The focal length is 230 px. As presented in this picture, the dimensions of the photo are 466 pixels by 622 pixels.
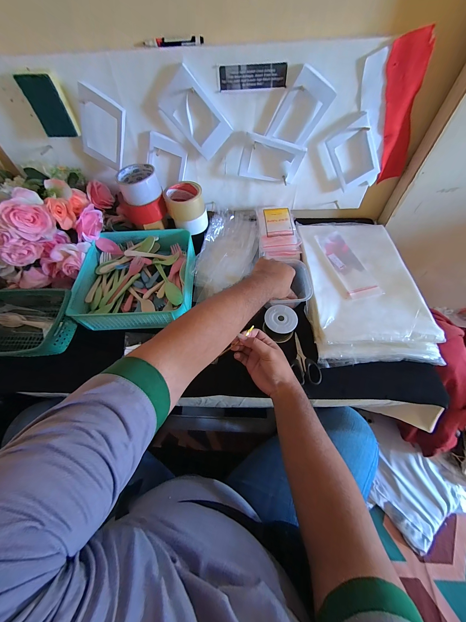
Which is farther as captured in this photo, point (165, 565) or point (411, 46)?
point (411, 46)

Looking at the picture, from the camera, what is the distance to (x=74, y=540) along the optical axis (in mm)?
173

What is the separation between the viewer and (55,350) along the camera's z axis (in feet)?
1.52

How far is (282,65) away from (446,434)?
101.5cm

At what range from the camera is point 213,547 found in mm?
265

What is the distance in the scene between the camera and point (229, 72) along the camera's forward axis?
440 mm

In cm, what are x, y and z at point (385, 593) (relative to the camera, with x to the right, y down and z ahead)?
(15.3, 28.3, 22.7)

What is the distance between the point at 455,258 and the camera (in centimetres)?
89.8

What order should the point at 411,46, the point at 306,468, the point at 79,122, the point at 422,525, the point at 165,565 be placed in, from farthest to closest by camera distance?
the point at 422,525 > the point at 79,122 > the point at 411,46 > the point at 306,468 > the point at 165,565

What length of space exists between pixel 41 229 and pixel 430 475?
49.84 inches

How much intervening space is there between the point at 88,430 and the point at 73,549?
83mm

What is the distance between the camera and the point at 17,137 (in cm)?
54.0

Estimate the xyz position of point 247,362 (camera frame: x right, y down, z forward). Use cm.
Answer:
(2.9, 10.4, 45.8)

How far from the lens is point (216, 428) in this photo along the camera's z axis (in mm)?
887

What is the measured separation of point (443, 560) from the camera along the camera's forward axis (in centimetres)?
69.3

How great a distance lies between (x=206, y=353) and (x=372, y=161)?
1.986ft

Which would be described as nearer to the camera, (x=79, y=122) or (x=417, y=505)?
(x=79, y=122)

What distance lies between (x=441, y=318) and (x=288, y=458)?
810mm

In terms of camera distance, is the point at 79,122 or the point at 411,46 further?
the point at 79,122

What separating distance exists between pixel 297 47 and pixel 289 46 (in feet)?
0.05

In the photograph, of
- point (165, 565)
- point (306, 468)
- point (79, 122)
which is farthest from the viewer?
point (79, 122)

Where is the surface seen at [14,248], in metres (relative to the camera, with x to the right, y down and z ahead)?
(-0.446, -0.127, 0.463)

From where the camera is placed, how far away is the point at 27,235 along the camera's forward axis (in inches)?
17.94
